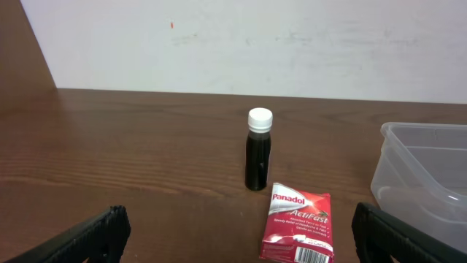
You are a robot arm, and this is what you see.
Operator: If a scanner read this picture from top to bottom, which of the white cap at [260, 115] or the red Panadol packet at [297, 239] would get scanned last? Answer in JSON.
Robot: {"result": "the red Panadol packet"}
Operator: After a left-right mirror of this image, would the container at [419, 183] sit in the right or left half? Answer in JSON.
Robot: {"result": "left"}
